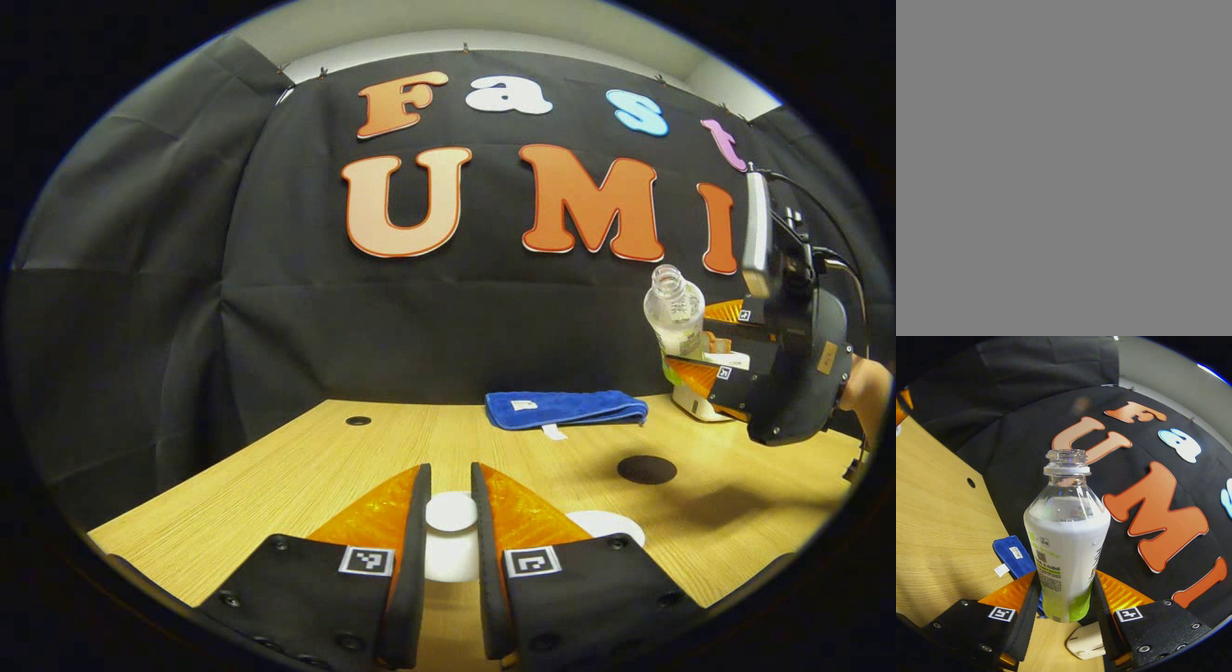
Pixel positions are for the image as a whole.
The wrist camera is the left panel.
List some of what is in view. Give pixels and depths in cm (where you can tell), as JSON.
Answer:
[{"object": "open white teacup", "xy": [617, 525]}, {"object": "dark round coaster", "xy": [646, 469], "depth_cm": 34.0}, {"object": "folded blue cloth", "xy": [563, 408], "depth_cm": 60.4}, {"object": "wooden table", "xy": [298, 477], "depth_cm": 34.0}, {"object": "white teacup lid", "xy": [451, 511], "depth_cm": 9.9}, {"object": "bottle", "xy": [672, 316]}]

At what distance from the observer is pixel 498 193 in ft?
2.021

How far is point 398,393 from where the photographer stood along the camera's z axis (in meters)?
0.720

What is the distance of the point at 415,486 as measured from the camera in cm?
11.5

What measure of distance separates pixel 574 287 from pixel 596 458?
419mm

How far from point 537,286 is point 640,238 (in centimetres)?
30.0

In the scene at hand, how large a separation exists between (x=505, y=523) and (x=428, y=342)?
615 millimetres

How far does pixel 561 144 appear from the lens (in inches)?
22.13

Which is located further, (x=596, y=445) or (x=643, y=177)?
(x=643, y=177)

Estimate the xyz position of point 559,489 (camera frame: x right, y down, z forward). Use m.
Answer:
(0.153, 0.234, 0.333)

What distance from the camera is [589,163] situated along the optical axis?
1.840 feet

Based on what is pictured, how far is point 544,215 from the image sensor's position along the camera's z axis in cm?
60.5

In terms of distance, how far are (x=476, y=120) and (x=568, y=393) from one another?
0.828 metres

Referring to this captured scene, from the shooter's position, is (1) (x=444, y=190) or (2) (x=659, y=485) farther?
(1) (x=444, y=190)

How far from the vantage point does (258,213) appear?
60.5 cm

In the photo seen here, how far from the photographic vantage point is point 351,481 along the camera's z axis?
1.168ft

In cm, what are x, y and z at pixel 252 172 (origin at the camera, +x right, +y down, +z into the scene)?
(-54.1, -52.7, 58.1)

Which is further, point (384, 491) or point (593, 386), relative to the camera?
point (593, 386)
